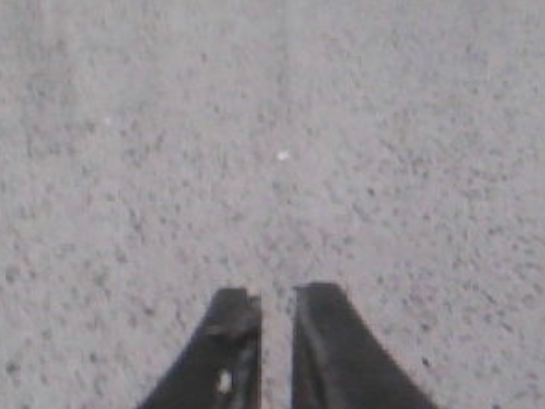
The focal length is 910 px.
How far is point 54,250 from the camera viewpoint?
24.5 centimetres

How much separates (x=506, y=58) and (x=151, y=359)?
20.1 centimetres

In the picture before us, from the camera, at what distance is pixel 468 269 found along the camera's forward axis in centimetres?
23.7

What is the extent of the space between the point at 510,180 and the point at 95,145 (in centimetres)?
13.0

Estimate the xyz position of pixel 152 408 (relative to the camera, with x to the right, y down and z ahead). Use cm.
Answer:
(-1.1, 1.8, 8.4)

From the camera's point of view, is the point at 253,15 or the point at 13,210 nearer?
the point at 13,210

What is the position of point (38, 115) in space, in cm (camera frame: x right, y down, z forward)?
(-8.0, -3.0, 31.0)

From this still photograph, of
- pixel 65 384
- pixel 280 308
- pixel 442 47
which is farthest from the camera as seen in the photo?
pixel 442 47

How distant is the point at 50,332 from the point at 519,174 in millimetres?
145

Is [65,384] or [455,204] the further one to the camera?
[455,204]

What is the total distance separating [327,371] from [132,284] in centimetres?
14.9

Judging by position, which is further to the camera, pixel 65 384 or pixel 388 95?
pixel 388 95

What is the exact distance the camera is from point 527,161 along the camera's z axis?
0.282 meters

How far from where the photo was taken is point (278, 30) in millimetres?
372

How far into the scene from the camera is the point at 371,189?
0.883 ft

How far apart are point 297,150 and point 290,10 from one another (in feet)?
0.398

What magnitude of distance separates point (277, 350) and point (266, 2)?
0.725 ft

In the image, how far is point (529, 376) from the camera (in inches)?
8.13

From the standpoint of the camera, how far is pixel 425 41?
0.360 meters

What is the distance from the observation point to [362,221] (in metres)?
0.256

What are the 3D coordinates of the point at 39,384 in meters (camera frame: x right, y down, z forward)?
(-0.051, 0.039, 0.205)

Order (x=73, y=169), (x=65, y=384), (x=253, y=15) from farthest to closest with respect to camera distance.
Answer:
(x=253, y=15)
(x=73, y=169)
(x=65, y=384)

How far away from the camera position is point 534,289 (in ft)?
0.758
